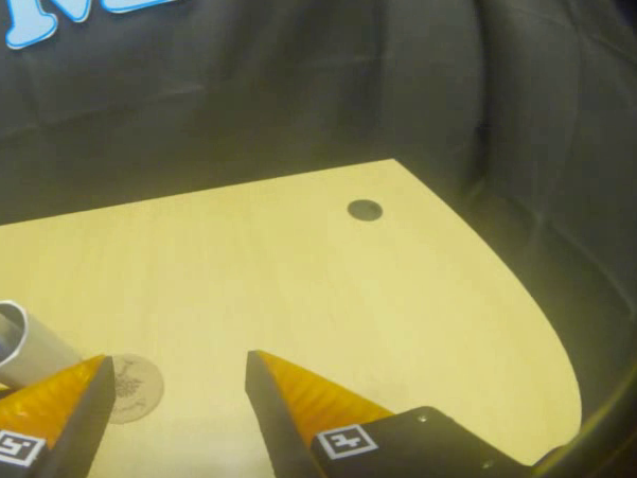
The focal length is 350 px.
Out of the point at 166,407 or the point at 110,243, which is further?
the point at 110,243

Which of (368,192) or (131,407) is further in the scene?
(368,192)

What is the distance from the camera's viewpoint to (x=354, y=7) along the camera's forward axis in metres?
0.451

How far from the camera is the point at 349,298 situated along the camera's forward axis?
1.261 feet

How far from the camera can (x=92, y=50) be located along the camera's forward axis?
376 millimetres

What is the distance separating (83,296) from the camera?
34.9cm

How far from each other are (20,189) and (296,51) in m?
0.624

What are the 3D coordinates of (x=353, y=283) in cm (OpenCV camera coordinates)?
(4.4, 5.9, 40.3)

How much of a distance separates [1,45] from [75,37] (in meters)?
0.161

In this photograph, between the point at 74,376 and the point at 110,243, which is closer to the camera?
the point at 74,376

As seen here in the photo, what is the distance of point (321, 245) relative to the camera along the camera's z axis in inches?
17.95

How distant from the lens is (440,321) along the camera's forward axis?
14.19 inches

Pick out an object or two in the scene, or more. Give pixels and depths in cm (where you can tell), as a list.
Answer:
- cup (21, 347)
- worktop (302, 288): 39.5 cm
- coaster (136, 387): 26.1 cm

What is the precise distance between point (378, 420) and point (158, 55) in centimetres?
56.6

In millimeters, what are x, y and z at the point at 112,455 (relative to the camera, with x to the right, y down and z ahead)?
(-145, 223, 201)

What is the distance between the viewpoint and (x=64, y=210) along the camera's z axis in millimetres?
550

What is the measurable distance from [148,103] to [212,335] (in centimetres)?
42.7

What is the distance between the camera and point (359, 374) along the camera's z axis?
30.8 cm
